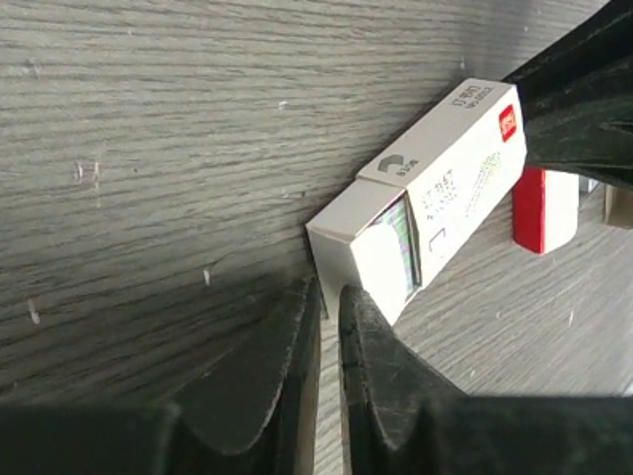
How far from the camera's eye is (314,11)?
138mm

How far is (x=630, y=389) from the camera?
498 millimetres

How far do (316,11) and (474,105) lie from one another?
55 mm

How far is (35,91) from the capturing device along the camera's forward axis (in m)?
0.096

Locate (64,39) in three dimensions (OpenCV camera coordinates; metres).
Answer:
(-0.036, -0.028, 0.098)

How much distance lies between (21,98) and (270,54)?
0.166ft

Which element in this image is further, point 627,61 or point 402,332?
point 402,332

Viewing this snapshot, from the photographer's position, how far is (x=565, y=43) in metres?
0.183

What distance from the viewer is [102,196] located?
0.108m

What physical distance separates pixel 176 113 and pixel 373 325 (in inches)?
1.91

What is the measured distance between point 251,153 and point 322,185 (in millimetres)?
25

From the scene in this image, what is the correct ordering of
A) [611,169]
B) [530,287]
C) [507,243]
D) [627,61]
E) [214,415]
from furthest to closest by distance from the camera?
1. [530,287]
2. [507,243]
3. [611,169]
4. [627,61]
5. [214,415]

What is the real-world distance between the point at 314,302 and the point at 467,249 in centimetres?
9.3

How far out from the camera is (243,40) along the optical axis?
0.409 feet

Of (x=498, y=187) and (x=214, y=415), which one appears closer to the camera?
(x=214, y=415)

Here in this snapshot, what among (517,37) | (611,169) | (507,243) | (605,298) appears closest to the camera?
(611,169)

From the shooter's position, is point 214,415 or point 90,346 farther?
point 90,346

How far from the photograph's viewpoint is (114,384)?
0.118m

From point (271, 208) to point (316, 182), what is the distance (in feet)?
0.048

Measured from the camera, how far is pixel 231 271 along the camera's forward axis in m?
0.135

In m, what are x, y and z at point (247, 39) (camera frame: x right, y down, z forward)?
(-0.012, -0.036, 0.126)

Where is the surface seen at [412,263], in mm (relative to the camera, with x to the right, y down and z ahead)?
(23, 6, 162)

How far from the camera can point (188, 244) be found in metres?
0.125
